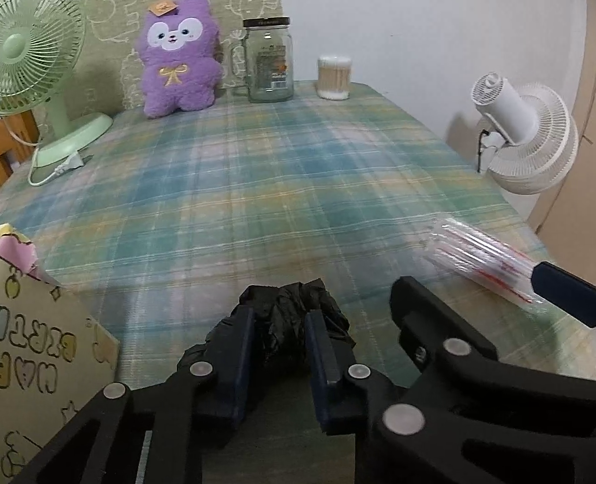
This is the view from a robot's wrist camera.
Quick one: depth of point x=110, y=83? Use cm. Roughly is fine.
40 cm
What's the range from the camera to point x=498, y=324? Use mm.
145 mm
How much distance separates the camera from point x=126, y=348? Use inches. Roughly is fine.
5 in
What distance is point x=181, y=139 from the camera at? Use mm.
320 mm
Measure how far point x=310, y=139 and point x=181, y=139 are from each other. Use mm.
161 mm
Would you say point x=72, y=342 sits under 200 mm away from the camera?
Yep
